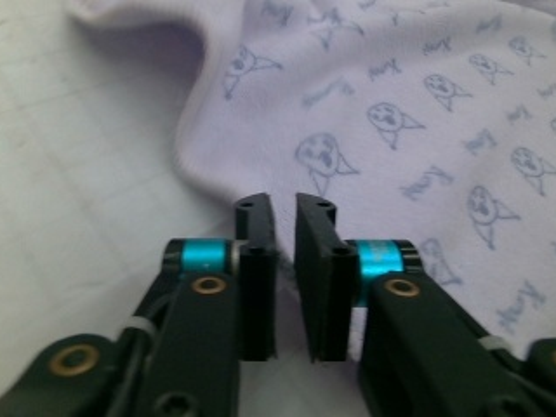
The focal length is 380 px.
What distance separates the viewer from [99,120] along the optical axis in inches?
5.18

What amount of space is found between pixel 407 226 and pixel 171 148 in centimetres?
8.5

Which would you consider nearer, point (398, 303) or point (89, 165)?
point (398, 303)

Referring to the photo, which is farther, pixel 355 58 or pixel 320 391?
pixel 355 58

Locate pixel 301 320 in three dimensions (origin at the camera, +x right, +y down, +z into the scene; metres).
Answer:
(0.006, 0.030, 0.101)

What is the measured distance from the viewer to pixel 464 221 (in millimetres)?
145

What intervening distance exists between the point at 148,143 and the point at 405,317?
0.347 feet

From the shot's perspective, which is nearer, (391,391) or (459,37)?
(391,391)

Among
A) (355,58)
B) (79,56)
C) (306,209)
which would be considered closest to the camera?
(306,209)

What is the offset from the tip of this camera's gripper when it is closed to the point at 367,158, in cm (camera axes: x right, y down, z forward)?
(3.5, -2.7, 3.5)

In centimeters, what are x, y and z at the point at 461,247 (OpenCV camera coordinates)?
(6.2, 1.3, 13.3)

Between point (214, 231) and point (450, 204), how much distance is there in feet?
0.298

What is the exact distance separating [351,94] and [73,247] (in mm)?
130

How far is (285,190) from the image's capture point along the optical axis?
0.125 metres

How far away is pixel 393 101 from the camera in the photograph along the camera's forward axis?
17.9cm

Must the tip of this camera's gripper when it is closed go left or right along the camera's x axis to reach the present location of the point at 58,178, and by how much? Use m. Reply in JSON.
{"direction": "left", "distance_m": 0.070}

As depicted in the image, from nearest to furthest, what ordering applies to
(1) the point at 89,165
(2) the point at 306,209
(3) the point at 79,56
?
(2) the point at 306,209
(1) the point at 89,165
(3) the point at 79,56

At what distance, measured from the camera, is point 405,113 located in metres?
0.177

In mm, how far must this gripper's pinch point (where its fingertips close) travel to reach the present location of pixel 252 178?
22

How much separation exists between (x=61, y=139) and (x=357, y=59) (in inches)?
5.34

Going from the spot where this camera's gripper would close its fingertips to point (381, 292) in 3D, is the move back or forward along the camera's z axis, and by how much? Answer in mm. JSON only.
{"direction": "back", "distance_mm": 44}

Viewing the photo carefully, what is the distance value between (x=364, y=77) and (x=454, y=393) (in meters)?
0.157

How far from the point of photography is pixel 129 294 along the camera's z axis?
10.3cm

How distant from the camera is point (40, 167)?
0.114 metres

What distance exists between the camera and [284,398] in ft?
0.337

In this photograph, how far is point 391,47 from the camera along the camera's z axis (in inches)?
7.71

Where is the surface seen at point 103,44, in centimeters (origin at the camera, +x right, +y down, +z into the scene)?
(-7.4, -7.0, 15.4)
